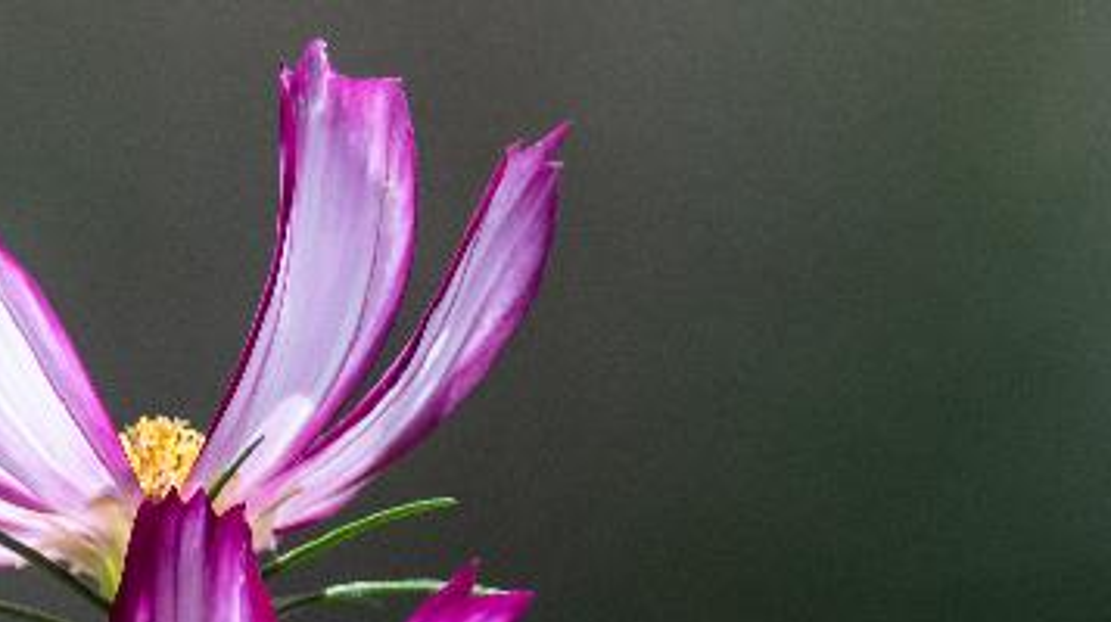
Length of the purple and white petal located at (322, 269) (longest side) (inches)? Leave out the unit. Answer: 1.3
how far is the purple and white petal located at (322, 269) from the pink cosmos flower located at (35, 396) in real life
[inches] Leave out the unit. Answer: 1.0
